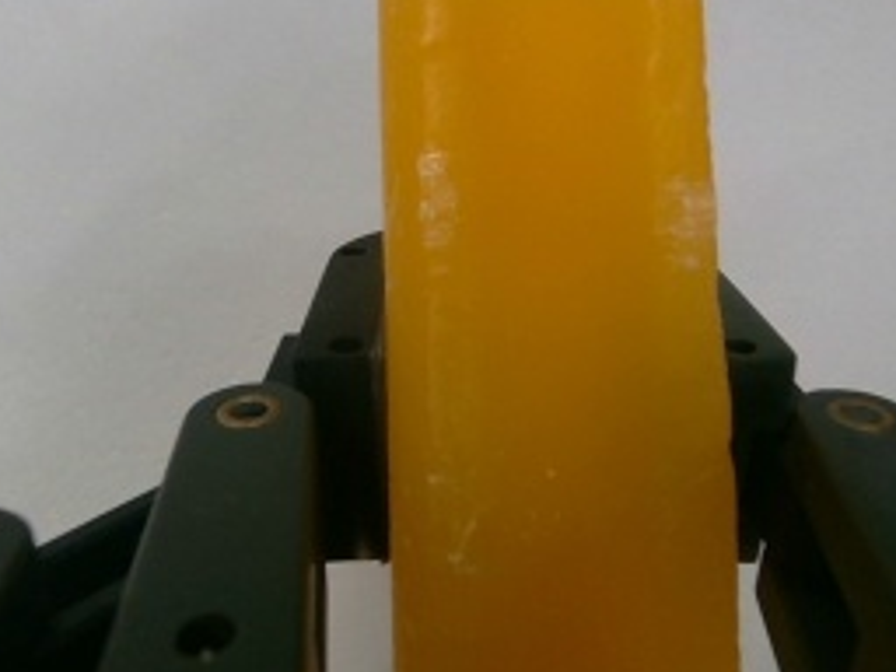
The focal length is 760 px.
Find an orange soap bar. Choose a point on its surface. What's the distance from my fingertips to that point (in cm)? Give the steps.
Where the fingertips would meet: pixel (495, 282), depth ~ 10.8 cm
Orange soap bar: pixel (561, 474), depth ~ 7.5 cm
Forward = object depth - fingertip depth = 7.5 - 10.8 = -3.3 cm
Right of the fingertips ~ 0.5 cm
Down from the fingertips ~ 2.0 cm
Distance = sqrt(forward**2 + right**2 + down**2) = sqrt((-3.3)**2 + 0.5**2 + 2.0**2) = 3.9 cm
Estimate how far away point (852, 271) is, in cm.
17.7
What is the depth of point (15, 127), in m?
0.188
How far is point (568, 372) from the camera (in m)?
0.076
